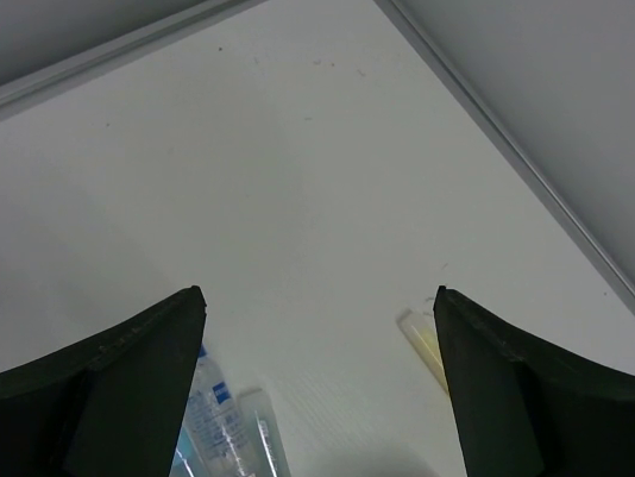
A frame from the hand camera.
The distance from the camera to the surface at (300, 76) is 49.1cm.
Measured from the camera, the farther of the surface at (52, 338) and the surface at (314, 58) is the surface at (314, 58).
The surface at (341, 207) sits 45.8cm from the camera.
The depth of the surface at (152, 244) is 38.3cm.
